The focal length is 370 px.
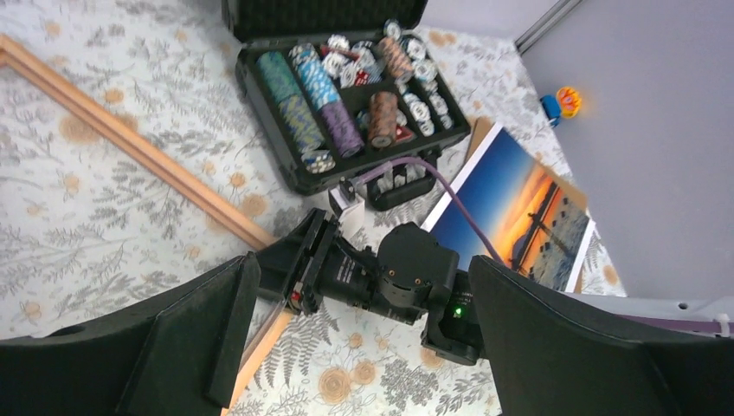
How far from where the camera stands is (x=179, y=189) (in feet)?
1.428

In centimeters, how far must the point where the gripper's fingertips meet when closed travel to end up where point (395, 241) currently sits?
16.8

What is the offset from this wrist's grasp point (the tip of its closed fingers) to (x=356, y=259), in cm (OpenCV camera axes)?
(-1.0, 2.9, 22.6)

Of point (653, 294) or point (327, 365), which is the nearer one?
point (327, 365)

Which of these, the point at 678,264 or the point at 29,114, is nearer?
the point at 29,114

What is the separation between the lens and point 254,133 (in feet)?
1.666

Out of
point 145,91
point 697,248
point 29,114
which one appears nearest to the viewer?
point 29,114

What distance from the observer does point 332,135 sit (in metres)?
0.493

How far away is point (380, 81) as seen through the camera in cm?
57.0

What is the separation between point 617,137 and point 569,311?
876 millimetres

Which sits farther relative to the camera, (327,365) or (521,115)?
(521,115)

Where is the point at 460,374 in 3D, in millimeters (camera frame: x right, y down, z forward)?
(126, 225, 513)

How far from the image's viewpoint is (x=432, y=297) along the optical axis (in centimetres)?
32.1

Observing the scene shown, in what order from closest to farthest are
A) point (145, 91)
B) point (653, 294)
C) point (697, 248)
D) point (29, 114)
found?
point (29, 114), point (145, 91), point (697, 248), point (653, 294)

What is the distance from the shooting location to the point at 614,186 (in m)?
0.808

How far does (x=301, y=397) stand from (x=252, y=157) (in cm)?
30.2

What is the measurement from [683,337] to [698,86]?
84.9 cm

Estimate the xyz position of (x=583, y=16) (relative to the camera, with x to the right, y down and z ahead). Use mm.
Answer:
(473, -429, 809)

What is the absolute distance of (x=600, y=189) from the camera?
83.4 cm

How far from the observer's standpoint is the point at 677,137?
702 millimetres

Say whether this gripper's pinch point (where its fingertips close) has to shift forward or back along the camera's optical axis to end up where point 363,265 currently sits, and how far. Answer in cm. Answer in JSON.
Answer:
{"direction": "forward", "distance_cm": 22.2}

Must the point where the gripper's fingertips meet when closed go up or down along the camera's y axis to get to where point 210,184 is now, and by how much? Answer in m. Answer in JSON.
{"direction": "up", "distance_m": 0.053}

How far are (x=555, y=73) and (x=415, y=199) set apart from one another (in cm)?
56.7

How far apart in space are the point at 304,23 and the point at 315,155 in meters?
0.203

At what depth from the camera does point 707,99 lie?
658 millimetres

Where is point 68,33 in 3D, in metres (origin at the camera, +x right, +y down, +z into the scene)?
(-0.363, -0.216, 0.445)

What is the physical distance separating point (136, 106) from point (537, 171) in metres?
0.694
